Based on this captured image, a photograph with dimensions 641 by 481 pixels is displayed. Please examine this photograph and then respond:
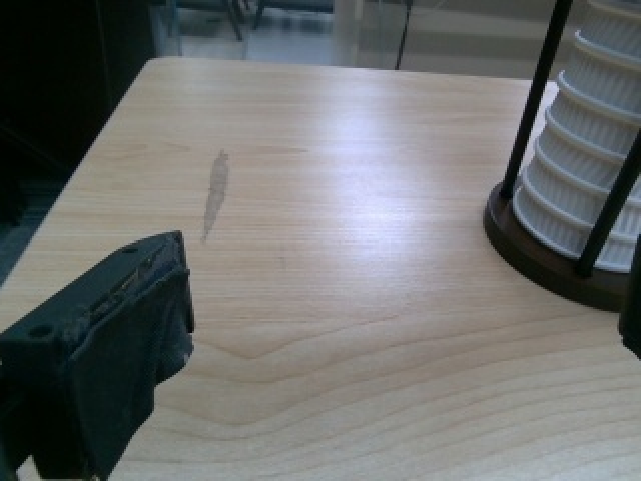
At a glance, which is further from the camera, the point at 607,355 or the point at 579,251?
the point at 579,251

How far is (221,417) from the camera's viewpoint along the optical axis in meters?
0.136

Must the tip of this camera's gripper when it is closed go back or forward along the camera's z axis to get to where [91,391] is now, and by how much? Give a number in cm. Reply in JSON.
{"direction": "back", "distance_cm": 5.0}

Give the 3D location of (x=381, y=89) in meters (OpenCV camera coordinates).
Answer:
(0.057, -0.141, 0.401)

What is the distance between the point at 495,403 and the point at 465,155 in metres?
0.201

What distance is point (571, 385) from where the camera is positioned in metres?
0.149

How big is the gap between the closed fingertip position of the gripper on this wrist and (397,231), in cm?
11.1

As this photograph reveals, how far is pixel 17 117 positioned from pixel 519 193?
54.21 inches

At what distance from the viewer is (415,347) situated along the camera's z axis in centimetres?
16.0

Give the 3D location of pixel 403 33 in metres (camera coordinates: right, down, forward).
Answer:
(0.277, -0.687, 1.417)

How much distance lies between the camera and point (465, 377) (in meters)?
0.151

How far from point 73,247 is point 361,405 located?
141 millimetres

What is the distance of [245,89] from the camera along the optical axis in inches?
14.61

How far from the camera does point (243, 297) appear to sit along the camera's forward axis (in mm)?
177

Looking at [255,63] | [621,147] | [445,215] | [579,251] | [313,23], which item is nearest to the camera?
[621,147]

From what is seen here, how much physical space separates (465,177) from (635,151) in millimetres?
126

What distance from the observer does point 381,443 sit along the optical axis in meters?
0.130

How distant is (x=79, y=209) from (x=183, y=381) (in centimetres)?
11.9

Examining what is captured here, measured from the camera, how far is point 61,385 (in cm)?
5.8

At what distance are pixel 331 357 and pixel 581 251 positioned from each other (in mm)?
123

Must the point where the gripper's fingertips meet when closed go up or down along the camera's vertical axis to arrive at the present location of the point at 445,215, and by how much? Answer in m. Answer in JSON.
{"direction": "up", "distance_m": 0.021}

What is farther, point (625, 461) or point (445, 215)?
point (445, 215)

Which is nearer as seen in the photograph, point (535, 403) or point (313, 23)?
point (535, 403)

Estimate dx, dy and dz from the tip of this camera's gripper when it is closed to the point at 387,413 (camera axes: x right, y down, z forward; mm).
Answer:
(2, 48, 26)

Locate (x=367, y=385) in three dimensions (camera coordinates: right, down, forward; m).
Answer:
(0.016, 0.049, 0.146)

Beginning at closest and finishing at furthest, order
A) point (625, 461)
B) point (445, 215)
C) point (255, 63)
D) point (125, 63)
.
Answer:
point (625, 461)
point (445, 215)
point (255, 63)
point (125, 63)

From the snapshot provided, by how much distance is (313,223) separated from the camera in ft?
0.727
